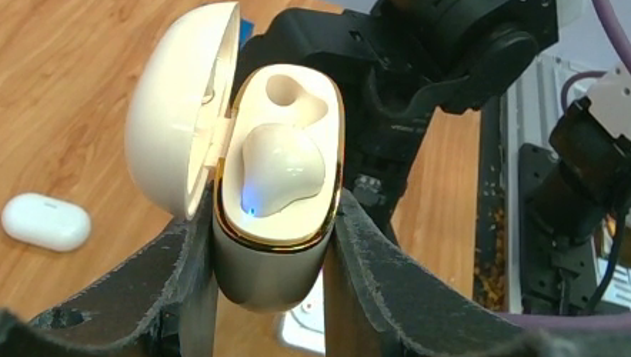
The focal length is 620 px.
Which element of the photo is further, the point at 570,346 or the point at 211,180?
the point at 211,180

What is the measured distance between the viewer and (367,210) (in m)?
0.368

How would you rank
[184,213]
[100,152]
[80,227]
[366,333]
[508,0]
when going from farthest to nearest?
[100,152], [80,227], [508,0], [184,213], [366,333]

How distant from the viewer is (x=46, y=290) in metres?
0.450

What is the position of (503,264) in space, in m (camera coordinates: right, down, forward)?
(0.175, 0.079, 0.597)

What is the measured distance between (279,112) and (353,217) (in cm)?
2.6

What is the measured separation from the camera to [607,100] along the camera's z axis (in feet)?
1.676

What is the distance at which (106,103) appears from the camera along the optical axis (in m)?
0.584

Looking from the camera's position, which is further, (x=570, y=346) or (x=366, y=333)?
(x=366, y=333)

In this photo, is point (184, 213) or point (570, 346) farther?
point (184, 213)

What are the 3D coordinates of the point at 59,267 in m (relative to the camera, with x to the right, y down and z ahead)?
(-0.195, 0.067, 0.464)

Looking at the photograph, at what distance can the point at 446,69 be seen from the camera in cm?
31.2

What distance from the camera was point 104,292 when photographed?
8.5 centimetres

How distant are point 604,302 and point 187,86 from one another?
578 millimetres

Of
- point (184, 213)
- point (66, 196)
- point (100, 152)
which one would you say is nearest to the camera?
point (184, 213)

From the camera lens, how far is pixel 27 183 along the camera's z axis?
0.503 metres

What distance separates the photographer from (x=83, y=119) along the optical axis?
563mm

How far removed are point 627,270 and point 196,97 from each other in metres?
0.622

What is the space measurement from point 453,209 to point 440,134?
10.5 centimetres

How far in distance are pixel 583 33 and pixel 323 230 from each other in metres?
0.824

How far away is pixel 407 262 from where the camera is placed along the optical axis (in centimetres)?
10.1

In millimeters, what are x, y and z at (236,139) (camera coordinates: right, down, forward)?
(-15, -8, 117)

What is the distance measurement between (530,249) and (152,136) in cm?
55.7
